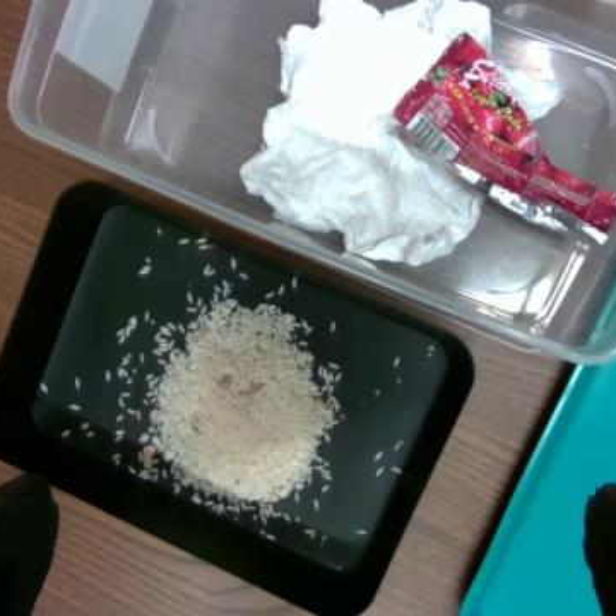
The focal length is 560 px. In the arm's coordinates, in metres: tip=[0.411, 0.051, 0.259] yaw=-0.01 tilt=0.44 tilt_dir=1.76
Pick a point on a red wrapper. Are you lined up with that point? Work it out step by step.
Red wrapper: pixel (461, 112)
Spot straight below the gripper: (362, 353)
Offset right in the image: about 0.056 m
Offset up in the image: about 0.142 m
Image right, in the arm's axes = (cos(yaw), sin(yaw)) = (cos(-0.01), sin(-0.01)) = (1.000, -0.010)
Image up, in the arm's axes = (-sin(yaw), cos(yaw)) = (0.010, 1.000)
Move = offset right * image right + offset up * image up = 0.056 * (1.000, -0.010) + 0.142 * (0.010, 1.000) = (0.057, 0.141) m
New position = tip + move = (0.411, 0.051) + (0.057, 0.141) = (0.468, 0.192) m
Distance to move = sqrt(0.057^2 + 0.141^2) = 0.152 m
Lined up (within 0.02 m)? 0.152 >= 0.02, so no
